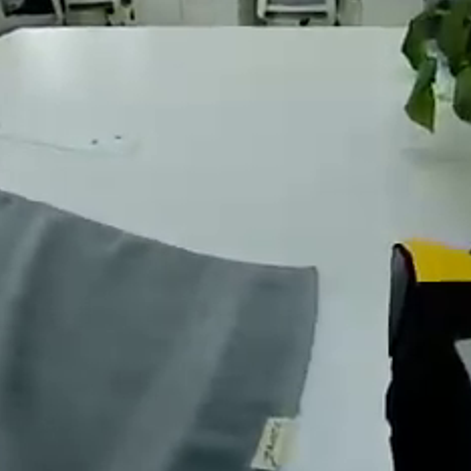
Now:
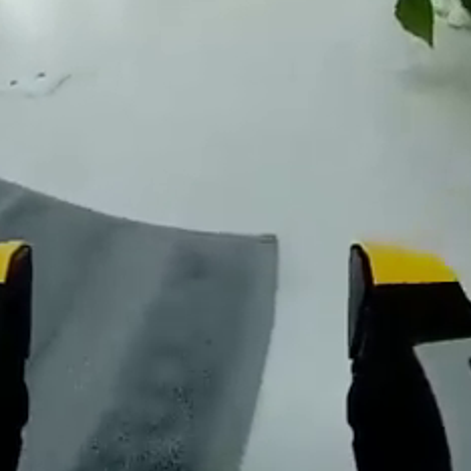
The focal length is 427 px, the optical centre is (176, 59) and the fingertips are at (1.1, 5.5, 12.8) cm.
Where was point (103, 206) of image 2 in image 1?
[192, 246]
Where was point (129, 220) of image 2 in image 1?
[213, 256]
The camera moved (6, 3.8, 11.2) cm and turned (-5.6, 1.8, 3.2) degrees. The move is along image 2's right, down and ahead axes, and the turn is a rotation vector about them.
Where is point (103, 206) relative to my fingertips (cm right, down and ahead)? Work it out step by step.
Match in image 1: (192, 246)
Lens distortion: too large to triangulate
Estimated depth ~ 26.5 cm
Right of the camera ~ -4.8 cm
Down from the camera ~ 9.6 cm
Offset = (right, down, depth) - fingertips = (-4.8, 9.6, 26.5) - (1.1, 5.5, 12.8) = (-5.9, 4.1, 13.7) cm
If I closed now, would that point be between the fingertips? no
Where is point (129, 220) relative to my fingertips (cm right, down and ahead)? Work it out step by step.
Match in image 1: (213, 256)
Lens distortion: too large to triangulate
Estimated depth ~ 25.0 cm
Right of the camera ~ -2.9 cm
Down from the camera ~ 10.0 cm
Offset = (right, down, depth) - fingertips = (-2.9, 10.0, 25.0) - (1.1, 5.5, 12.8) = (-4.0, 4.5, 12.2) cm
If I closed now, would that point be between the fingertips? no
